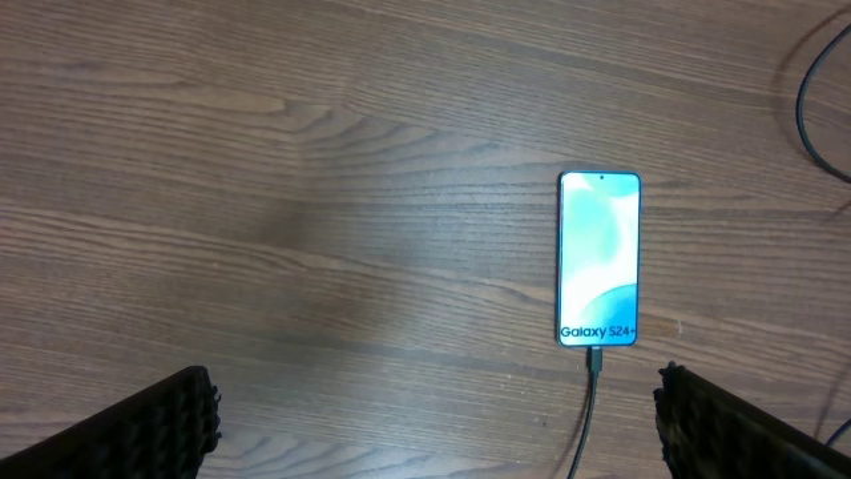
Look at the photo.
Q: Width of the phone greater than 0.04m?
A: yes
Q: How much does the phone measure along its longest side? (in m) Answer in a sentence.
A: The actual length of the phone is close to 0.156m.
